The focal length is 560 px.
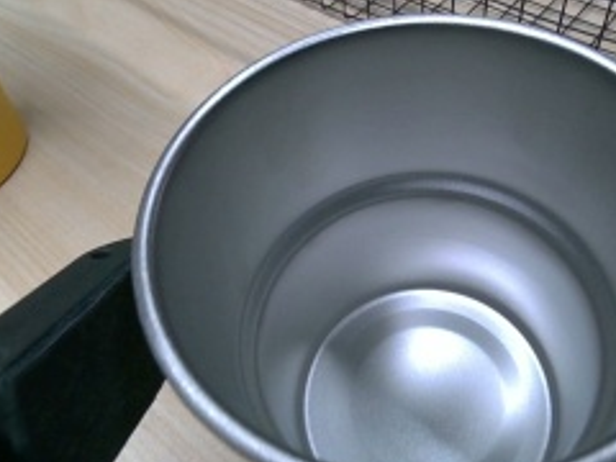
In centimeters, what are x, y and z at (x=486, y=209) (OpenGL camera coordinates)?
(3.5, 0.4, -10.7)

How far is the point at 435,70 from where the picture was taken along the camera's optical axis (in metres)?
0.090

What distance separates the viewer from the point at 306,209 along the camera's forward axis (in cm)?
10.3

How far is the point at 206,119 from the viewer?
0.260ft

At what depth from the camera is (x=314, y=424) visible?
0.114 m

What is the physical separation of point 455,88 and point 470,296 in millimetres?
50

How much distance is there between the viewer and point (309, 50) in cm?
8.5

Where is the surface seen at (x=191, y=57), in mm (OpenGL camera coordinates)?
(-48, 72, -237)

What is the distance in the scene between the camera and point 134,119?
0.721 feet

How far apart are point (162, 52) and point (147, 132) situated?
4.8 centimetres

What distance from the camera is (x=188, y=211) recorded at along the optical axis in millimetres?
80

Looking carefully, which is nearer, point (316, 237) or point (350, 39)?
point (350, 39)

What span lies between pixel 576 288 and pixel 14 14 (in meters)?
0.281

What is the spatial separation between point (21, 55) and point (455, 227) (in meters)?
0.222

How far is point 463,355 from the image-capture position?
11.7 centimetres

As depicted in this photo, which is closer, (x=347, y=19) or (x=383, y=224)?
(x=383, y=224)

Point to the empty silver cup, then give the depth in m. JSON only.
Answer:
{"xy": [427, 329], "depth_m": 0.123}

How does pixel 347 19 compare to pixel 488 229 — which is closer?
pixel 488 229
